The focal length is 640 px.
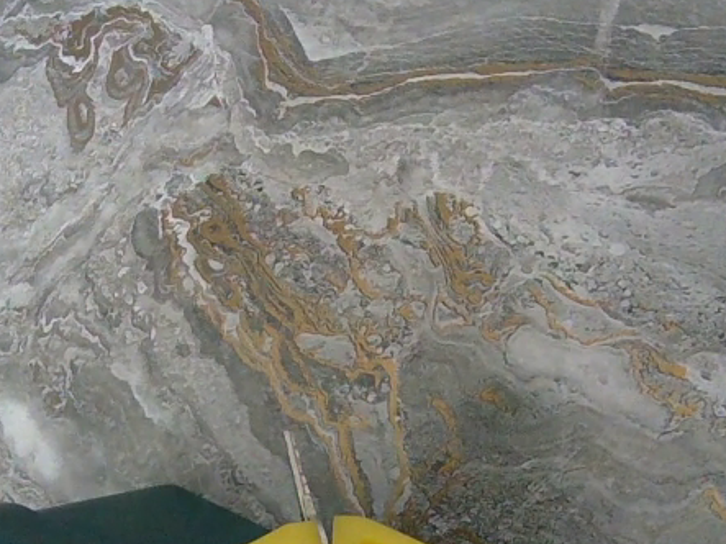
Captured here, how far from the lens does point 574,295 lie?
0.159m

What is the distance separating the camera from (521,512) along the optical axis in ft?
0.493

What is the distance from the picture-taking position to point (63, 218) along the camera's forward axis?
7.73 inches

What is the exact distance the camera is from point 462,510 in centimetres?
15.3

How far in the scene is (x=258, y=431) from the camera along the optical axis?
16.8cm

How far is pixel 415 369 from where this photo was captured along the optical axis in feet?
0.534

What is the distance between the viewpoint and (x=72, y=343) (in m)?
0.186

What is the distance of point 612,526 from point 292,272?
0.100 m

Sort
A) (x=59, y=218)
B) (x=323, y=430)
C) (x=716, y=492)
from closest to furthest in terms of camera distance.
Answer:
(x=716, y=492), (x=323, y=430), (x=59, y=218)

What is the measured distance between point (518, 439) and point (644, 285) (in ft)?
0.155

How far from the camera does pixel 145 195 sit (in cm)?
19.2

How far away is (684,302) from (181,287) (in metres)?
0.130

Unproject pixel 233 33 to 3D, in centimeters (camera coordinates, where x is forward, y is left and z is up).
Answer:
(19.7, 4.0, 7.2)

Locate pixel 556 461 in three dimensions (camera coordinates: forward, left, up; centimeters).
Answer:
(15.1, -4.5, -4.5)

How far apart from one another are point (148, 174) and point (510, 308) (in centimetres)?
11.3

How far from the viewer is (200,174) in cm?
18.9

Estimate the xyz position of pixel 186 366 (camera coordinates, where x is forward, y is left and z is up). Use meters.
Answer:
(0.177, 0.050, -0.027)

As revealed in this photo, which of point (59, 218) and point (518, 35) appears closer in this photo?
point (518, 35)

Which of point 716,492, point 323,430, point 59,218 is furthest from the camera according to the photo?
point 59,218

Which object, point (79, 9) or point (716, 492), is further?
point (79, 9)

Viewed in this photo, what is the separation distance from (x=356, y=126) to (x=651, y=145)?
7.5 cm

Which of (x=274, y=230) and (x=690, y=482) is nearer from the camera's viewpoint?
(x=690, y=482)

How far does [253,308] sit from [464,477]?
7.1 cm
